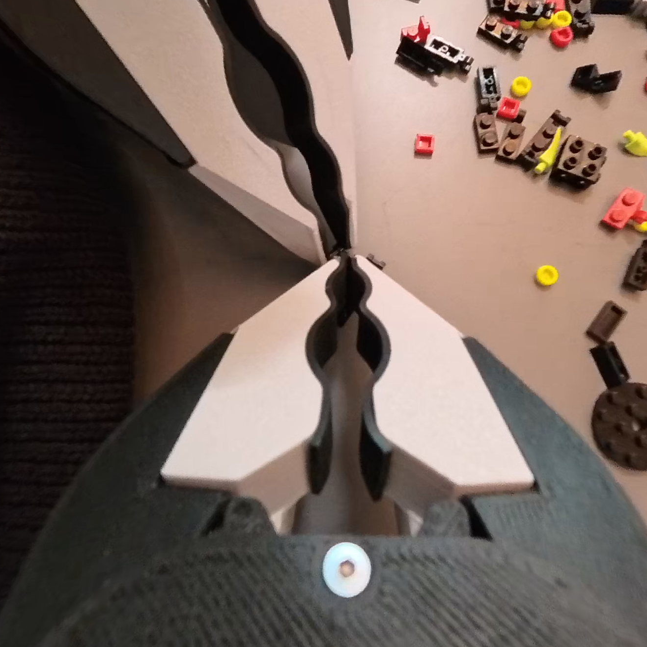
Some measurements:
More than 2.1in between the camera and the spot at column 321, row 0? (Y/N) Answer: Y
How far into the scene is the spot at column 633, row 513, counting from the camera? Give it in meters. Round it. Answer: about 0.06m
